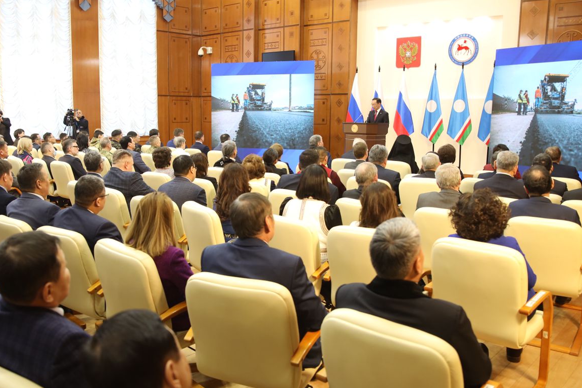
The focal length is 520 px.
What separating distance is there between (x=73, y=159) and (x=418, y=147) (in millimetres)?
7566

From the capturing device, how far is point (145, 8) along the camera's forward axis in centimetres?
1388

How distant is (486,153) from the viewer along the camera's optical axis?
1077 centimetres

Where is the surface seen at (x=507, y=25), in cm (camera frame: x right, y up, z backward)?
(411, 319, -1022)

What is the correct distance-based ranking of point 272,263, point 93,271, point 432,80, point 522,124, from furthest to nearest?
1. point 432,80
2. point 522,124
3. point 93,271
4. point 272,263

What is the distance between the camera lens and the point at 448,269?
282 centimetres

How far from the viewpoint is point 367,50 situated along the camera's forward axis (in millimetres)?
12095

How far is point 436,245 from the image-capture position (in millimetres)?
2831

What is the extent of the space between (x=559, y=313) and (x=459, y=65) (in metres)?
7.61

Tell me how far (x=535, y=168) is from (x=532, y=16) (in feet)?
23.3

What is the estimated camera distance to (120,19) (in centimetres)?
1346

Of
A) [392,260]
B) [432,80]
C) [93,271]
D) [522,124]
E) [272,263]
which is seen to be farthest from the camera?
[432,80]

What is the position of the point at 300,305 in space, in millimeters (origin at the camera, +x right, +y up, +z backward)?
(44, -521, -2406)

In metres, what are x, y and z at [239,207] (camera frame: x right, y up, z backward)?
(-0.25, -0.07, -2.47)

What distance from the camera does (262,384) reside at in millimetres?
2302

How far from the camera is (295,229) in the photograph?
3378mm

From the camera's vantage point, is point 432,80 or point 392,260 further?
point 432,80

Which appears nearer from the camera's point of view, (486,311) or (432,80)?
(486,311)

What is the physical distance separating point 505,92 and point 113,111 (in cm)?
943

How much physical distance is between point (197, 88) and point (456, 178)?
39.8 feet

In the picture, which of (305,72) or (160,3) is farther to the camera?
(160,3)

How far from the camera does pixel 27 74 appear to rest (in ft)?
38.9

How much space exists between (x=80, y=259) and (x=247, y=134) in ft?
32.9
